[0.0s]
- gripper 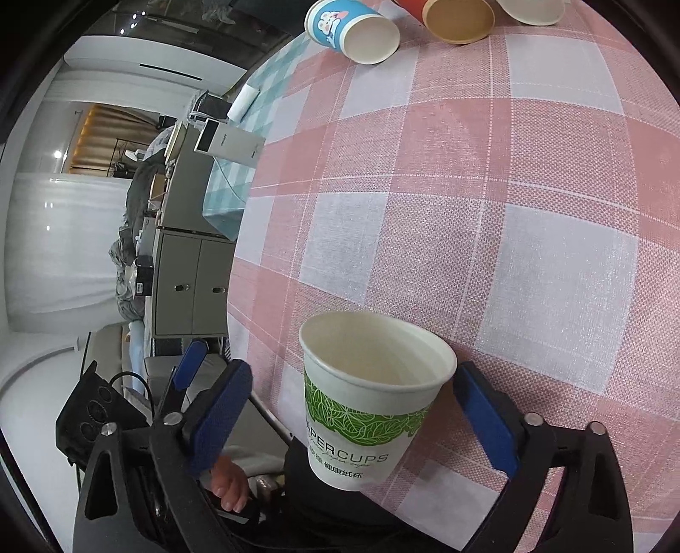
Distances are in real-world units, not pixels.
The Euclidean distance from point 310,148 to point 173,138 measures 93.6 cm.
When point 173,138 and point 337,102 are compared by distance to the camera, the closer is point 337,102.
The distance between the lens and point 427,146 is 14.4 cm.
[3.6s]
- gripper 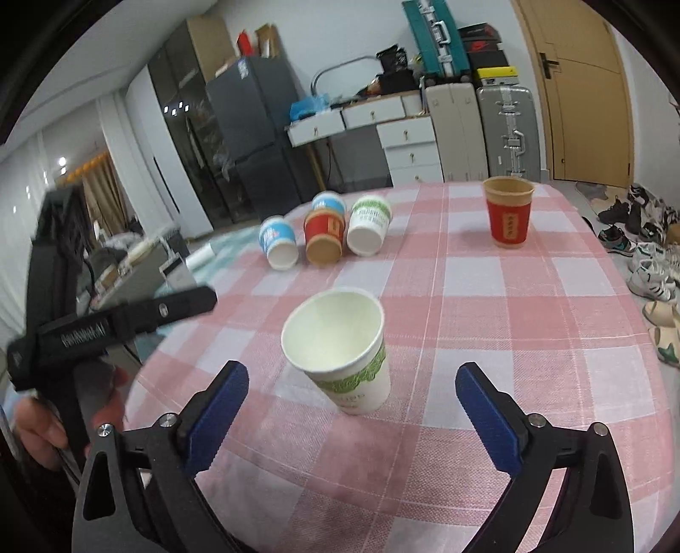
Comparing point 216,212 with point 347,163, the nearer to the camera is point 347,163.
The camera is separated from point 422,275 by 31.2 cm.
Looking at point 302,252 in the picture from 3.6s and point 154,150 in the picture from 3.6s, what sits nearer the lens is point 302,252 in the picture from 3.6s.
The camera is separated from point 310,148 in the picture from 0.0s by 22.4 cm.
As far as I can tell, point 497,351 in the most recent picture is 21.5 cm from the camera.
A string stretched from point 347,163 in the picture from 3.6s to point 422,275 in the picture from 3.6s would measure 213.7 cm.
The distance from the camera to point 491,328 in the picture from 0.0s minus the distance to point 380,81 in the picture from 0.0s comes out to -5.1 cm.
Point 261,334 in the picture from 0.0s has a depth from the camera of 26.6 cm.
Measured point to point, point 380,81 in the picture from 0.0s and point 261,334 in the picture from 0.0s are 27.6 cm apart.
